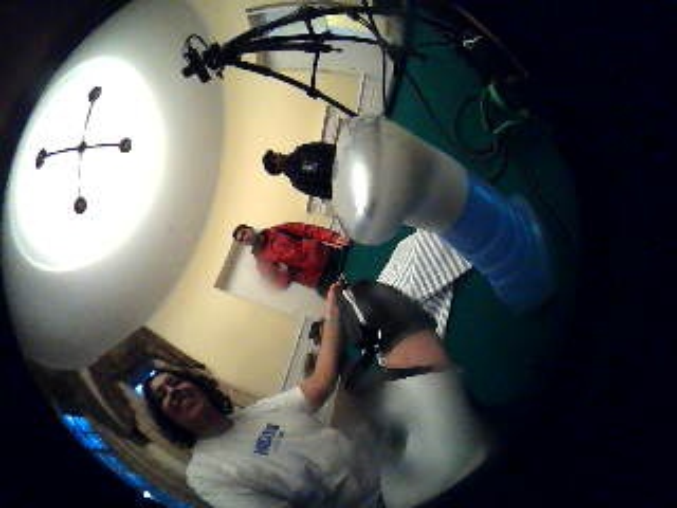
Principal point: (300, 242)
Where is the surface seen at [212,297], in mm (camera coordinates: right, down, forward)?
(-1664, 1041, 2789)

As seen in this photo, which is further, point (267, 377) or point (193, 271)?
point (193, 271)

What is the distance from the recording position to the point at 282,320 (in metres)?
2.719

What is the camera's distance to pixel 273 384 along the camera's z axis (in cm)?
194.4

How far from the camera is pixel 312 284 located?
1398 mm

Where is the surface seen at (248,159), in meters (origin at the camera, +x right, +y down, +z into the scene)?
(-1.049, -1.694, 3.024)

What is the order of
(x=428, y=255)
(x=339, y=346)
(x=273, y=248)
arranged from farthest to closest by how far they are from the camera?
1. (x=273, y=248)
2. (x=339, y=346)
3. (x=428, y=255)

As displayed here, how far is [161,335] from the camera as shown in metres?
2.015

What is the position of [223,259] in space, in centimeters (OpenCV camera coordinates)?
(-159.6, 34.3, 319.4)

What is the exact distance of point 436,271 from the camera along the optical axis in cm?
20.6

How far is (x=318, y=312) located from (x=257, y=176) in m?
2.904

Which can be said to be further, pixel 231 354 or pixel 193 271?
pixel 193 271

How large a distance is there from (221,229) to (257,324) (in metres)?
2.120

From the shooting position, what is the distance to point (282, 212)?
124.43 inches

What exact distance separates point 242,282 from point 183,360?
1.744m

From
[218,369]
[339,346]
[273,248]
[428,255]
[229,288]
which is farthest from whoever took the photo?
[229,288]

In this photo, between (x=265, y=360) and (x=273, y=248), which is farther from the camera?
(x=265, y=360)

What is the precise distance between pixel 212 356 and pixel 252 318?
946 mm

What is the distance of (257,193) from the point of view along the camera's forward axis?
3.150 m

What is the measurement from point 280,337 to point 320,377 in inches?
92.83

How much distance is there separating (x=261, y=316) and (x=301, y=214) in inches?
79.83

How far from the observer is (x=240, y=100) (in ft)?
8.570

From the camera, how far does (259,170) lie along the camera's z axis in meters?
3.043
